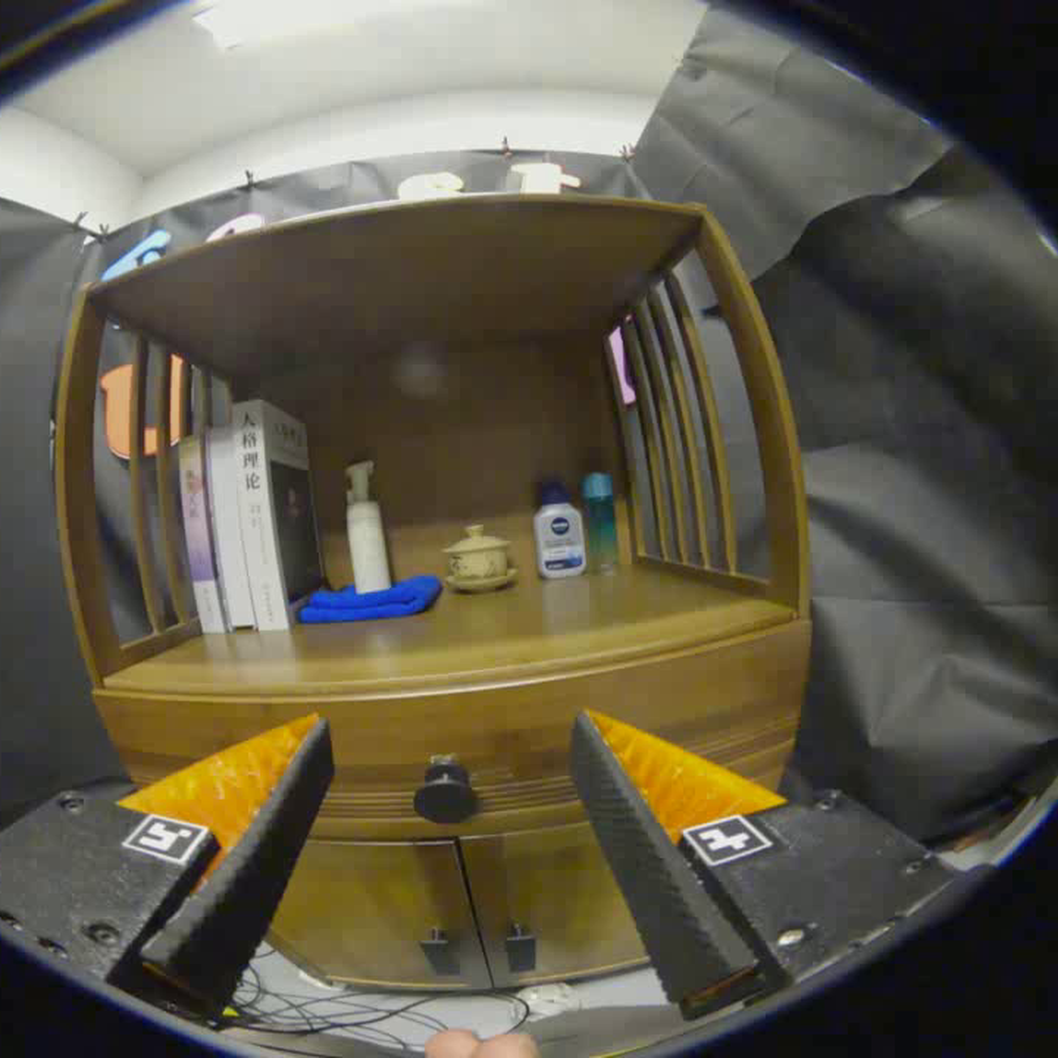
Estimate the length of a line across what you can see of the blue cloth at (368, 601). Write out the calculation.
True size ≈ 16.4 cm
Opposite edges: (300, 612), (440, 591)
Size in the image = √((440 − 300)² + (612 − 591)²) = 142 px
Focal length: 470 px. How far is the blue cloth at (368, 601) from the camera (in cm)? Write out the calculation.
Distance from the camera = focal length × true size ÷ size in the image = 470 × 16.4 ÷ 142 = 54.3 cm
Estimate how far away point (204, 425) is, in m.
0.496
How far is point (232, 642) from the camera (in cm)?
43.1
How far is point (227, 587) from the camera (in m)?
0.488
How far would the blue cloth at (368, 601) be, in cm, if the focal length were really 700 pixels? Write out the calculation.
Distance from the camera = focal length × true size ÷ size in the image = 700 × 16.4 ÷ 142 = 80.8 cm
